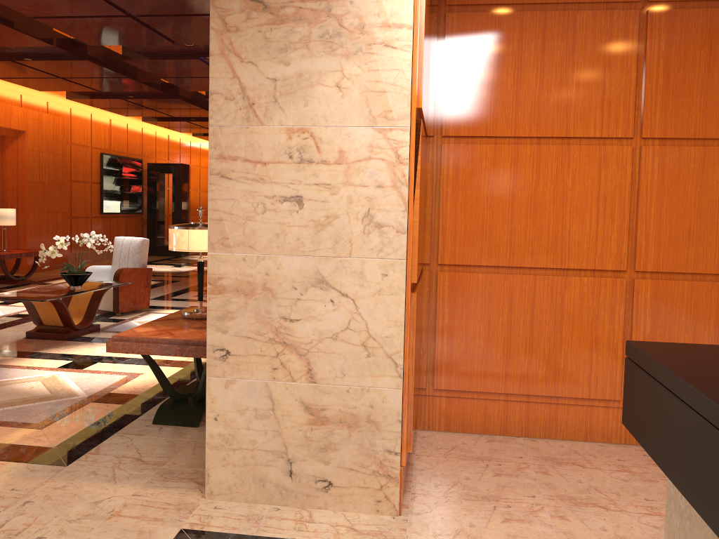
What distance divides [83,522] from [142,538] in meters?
0.33

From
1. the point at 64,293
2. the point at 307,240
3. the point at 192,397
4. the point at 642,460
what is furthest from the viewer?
the point at 64,293

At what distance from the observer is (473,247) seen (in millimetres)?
3882

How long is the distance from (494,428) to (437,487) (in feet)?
2.89

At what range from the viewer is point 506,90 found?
150 inches

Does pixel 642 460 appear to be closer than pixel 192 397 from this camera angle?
Yes

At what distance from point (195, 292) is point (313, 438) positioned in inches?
298

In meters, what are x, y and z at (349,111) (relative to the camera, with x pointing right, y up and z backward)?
(-0.05, 0.60, -2.82)

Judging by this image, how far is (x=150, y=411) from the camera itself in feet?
14.0

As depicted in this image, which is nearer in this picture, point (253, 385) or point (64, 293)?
point (253, 385)

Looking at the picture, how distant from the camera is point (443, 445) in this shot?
3.78 metres

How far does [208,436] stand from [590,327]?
2.33 metres

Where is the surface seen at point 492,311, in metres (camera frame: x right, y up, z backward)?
(0.83, -0.42, -3.89)

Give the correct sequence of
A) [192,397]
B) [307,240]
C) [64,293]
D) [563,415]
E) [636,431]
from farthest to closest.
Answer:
[64,293] > [192,397] > [563,415] > [307,240] > [636,431]

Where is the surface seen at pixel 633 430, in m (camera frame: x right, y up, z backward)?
(0.58, -0.39, -1.32)

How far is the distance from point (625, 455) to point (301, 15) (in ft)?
10.1

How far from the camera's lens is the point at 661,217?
3726 millimetres

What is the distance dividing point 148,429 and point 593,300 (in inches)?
114

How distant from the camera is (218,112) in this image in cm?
290

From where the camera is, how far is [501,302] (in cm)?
388

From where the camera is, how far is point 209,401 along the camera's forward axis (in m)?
2.98

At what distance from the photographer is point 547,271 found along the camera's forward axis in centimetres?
385
